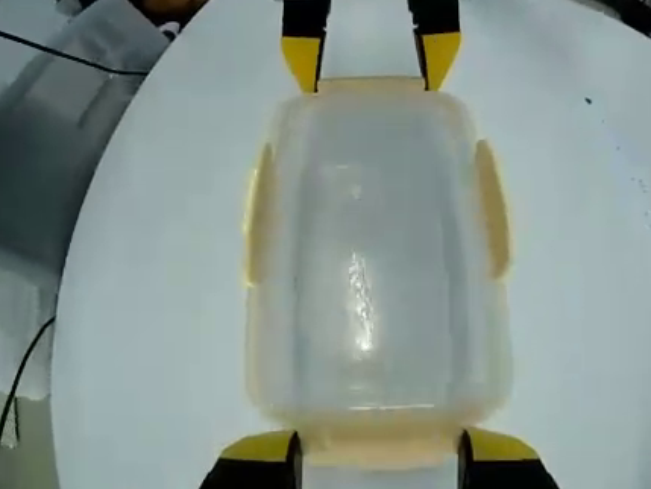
The nearer to the camera, of the surface at [583, 228] and the surface at [405, 483], is the surface at [405, 483].
Along the camera's viewing axis, the surface at [496, 306] is seven inches out.
The surface at [618, 280] has a depth from the camera of seven inches.
The range from the camera to the surface at [150, 456] is seven inches.
Of the surface at [521, 79] and the surface at [469, 356], the more remote from the camera is the surface at [521, 79].
The surface at [618, 280] and the surface at [583, 228] are two inches apart.
